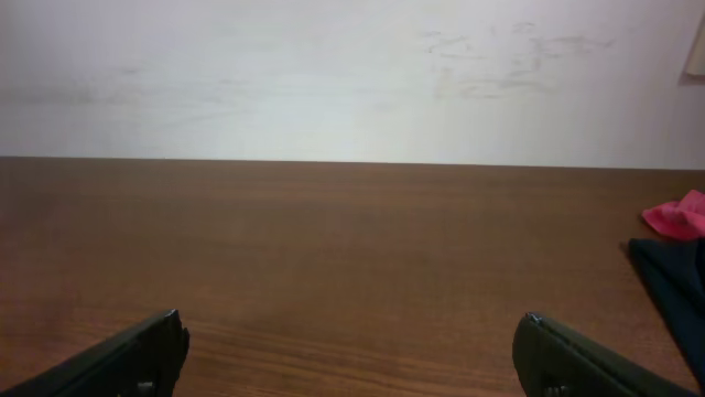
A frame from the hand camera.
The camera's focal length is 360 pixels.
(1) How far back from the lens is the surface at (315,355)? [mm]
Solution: 293 millimetres.
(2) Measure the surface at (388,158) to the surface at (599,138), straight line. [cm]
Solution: 33.0 centimetres.
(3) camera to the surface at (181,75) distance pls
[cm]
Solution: 62.8 centimetres.
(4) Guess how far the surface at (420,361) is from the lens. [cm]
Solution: 28.3 centimetres.
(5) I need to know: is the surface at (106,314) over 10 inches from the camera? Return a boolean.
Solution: True
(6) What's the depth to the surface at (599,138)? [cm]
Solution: 54.8 centimetres.
